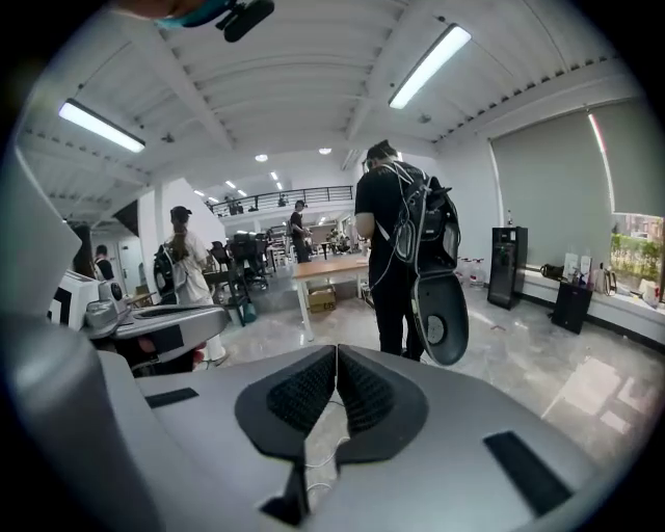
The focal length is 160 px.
Operator: What's the depth of point (479, 306) in this frame? Report lengths in feet.
Robot: 5.8 feet
Operator: How far from the camera would you say point (276, 311) is? Report lengths in feet.
Robot: 8.4 feet
Operator: So which is further, point (297, 333) or point (358, 283)?
Robot: point (358, 283)
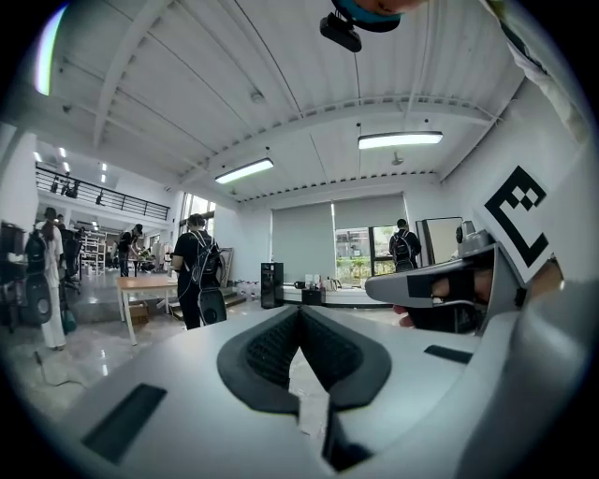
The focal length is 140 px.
Operator: What's the depth of point (269, 278) in this frame? Report lengths in feet.
Robot: 10.5 feet
Operator: How far from the camera would you say point (201, 183) is? Report lengths in feet.
Robot: 10.0 feet
Operator: So which is further, point (211, 142) or point (226, 281)?
Robot: point (226, 281)
